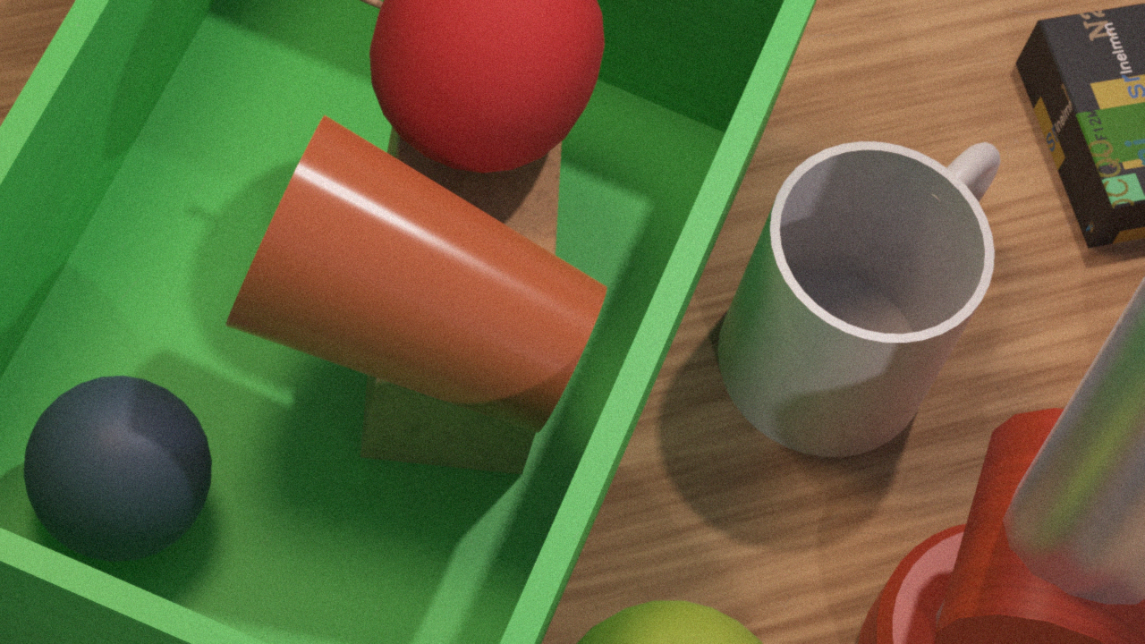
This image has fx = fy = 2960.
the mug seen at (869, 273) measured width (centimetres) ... 7.0
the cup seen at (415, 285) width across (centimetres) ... 5.7
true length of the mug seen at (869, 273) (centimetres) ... 10.8
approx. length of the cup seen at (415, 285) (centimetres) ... 9.8
